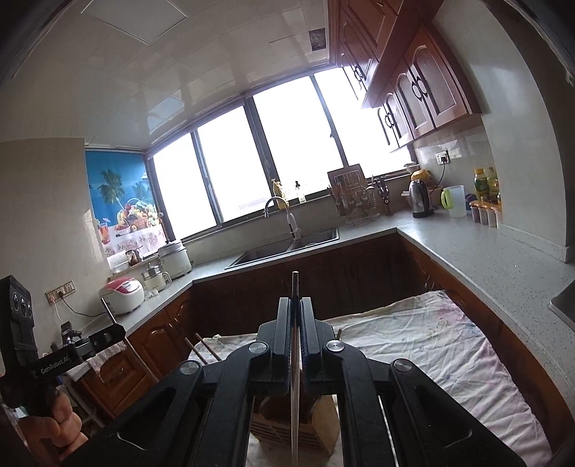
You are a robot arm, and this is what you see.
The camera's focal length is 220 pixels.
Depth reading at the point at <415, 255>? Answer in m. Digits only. 0.94
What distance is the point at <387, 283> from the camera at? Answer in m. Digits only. 1.27
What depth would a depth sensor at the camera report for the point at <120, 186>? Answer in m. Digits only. 1.65
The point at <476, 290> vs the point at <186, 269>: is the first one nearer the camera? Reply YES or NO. YES.
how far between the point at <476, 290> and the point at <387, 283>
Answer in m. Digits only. 0.88
